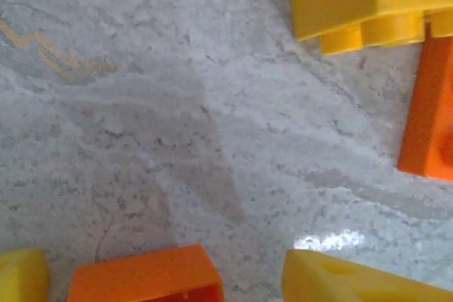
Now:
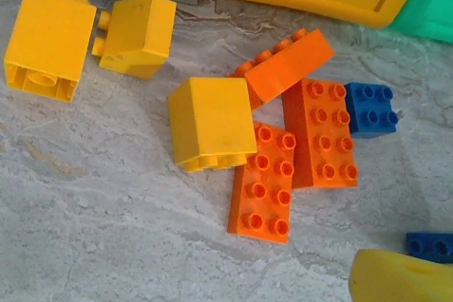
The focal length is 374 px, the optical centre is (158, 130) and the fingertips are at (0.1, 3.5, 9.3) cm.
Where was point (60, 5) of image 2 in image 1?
out of view
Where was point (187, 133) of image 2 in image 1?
out of view
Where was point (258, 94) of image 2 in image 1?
out of view
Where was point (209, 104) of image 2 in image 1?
out of view
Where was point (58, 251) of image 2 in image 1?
[74, 215]
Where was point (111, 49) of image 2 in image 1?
out of view
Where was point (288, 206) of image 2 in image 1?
out of view
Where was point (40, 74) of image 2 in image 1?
out of view
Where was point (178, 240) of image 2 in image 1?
[299, 187]
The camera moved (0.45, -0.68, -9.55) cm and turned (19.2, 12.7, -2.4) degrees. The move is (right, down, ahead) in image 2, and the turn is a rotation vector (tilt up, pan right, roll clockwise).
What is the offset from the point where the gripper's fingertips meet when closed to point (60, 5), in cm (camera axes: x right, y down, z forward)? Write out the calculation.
Match in image 1: out of view, so can't triangulate
Depth ≈ 16.5 cm
Right of the camera = (x − centre x) × depth ÷ focal length = (60 − 158) × 16.5 ÷ 374 = -4.3 cm
Down from the camera = (y − centre y) × depth ÷ focal length = (5 − 130) × 16.5 ÷ 374 = -5.5 cm
Offset = (right, down, depth) − fingertips = (-4.3, -5.5, 16.5) − (0.1, 3.5, 9.3) = (-4.4, -9.0, 7.2) cm
Between the fingers? no
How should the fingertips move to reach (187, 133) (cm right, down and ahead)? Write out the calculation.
Match in image 1: out of view, so can't triangulate
Depth ≈ 18.2 cm
Right of the camera = (x − centre x) × depth ÷ focal length = (187 − 158) × 18.2 ÷ 374 = 1.4 cm
Down from the camera = (y − centre y) × depth ÷ focal length = (133 − 130) × 18.2 ÷ 374 = 0.1 cm
Offset = (right, down, depth) − fingertips = (1.4, 0.1, 18.2) − (0.1, 3.5, 9.3) = (1.3, -3.4, 8.9) cm
Between the fingers? no
